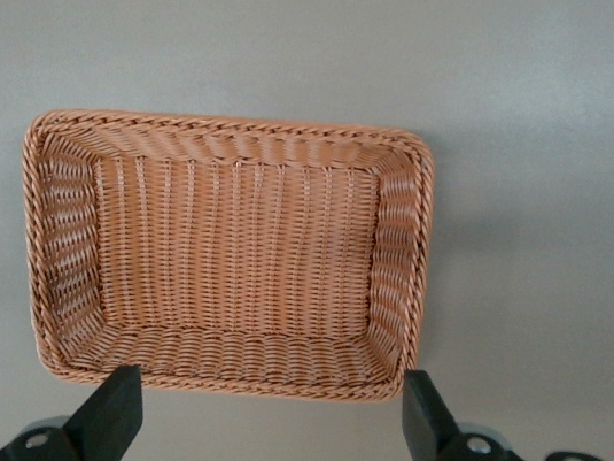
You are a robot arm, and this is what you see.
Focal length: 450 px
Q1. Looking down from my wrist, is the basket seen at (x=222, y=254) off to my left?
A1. Yep.

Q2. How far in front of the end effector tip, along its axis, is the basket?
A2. 27.8 cm.

